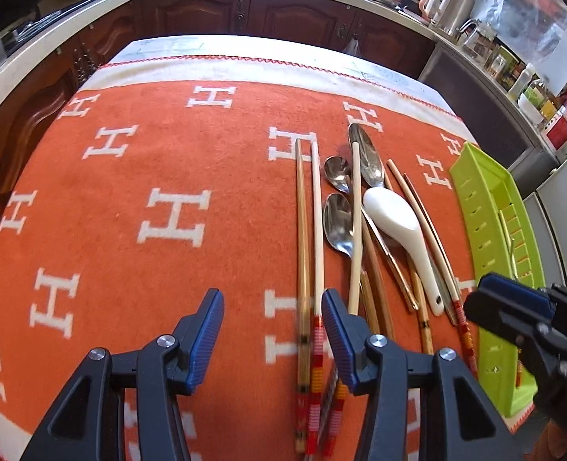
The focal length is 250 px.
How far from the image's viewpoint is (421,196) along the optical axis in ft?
0.729

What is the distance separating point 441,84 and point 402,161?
2.735 feet

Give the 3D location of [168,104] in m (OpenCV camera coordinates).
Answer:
(-0.118, -0.131, 0.210)

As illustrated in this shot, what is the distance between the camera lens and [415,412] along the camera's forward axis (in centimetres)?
12.5

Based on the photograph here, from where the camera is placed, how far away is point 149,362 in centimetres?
6.4

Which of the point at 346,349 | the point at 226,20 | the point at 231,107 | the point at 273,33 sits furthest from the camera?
the point at 273,33

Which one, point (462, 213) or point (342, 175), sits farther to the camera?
point (462, 213)

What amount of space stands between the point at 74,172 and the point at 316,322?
233 millimetres

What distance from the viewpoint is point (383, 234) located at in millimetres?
186

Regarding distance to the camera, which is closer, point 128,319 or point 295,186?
point 128,319

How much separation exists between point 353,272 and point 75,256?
196 mm

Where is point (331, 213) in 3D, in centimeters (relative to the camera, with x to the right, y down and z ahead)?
(3.5, -1.3, 17.5)

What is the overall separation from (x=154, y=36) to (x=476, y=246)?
39.56 inches

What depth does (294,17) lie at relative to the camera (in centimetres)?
60.1

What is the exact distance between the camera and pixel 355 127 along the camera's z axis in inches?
8.09

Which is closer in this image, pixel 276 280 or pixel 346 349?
pixel 346 349

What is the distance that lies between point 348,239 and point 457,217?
161mm

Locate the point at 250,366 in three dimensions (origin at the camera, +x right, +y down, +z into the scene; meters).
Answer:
(-0.019, 0.080, 0.127)

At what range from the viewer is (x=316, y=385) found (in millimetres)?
122

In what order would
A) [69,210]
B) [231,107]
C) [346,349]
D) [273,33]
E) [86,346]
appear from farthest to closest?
[273,33], [231,107], [69,210], [86,346], [346,349]

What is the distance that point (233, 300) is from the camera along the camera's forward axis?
143mm

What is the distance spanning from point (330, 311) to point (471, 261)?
204mm

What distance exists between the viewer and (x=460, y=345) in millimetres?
156
